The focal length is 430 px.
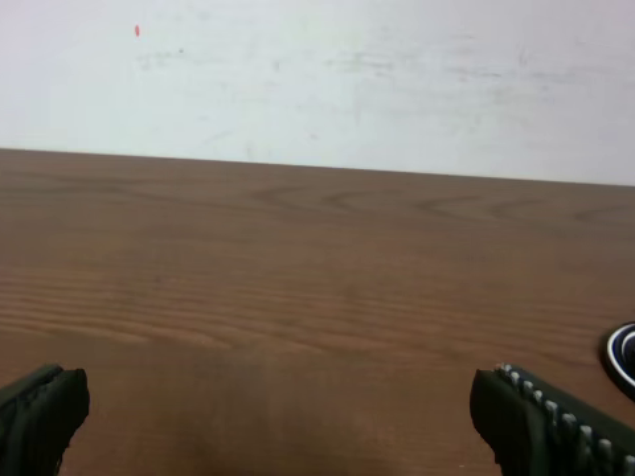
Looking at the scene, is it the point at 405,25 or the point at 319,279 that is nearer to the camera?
the point at 319,279

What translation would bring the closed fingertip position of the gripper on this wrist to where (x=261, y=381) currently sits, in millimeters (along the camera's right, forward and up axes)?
(-30, 199, -65)

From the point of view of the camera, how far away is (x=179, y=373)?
11.47 inches

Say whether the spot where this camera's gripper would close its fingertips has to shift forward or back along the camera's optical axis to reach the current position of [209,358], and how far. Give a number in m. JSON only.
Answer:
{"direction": "forward", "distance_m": 0.211}

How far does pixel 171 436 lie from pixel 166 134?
0.441 m

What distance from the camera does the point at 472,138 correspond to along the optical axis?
608 mm

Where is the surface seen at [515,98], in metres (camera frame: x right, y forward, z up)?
(0.257, 0.582, 0.183)

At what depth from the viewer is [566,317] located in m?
0.388

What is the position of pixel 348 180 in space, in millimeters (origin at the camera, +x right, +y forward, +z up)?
(41, 586, 78)

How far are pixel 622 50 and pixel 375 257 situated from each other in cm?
42.4

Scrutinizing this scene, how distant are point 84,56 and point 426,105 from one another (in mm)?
451

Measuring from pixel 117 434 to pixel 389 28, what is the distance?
0.513 meters

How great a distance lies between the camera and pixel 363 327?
1.153 feet

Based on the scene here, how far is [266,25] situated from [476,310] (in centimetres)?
40.4

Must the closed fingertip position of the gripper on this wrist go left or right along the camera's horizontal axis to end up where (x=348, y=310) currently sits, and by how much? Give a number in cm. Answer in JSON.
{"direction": "right", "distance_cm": 3.4}

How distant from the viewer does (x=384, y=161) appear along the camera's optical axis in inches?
24.39

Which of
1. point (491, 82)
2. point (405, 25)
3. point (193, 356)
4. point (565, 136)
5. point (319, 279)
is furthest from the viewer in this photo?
point (565, 136)

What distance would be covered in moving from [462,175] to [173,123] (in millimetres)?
414

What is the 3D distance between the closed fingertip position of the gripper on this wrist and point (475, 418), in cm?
4.8

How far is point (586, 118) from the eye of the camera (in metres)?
0.601

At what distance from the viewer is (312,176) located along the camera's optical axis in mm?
589

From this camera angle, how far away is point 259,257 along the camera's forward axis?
16.43 inches

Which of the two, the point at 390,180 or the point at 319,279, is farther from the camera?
the point at 390,180

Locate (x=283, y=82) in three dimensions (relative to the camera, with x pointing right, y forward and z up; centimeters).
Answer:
(-4.5, 55.7, 20.2)

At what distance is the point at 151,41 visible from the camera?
52.3cm

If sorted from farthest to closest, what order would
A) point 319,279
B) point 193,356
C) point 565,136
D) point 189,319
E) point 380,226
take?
point 565,136 > point 380,226 > point 319,279 > point 189,319 > point 193,356

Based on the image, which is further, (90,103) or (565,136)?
(565,136)
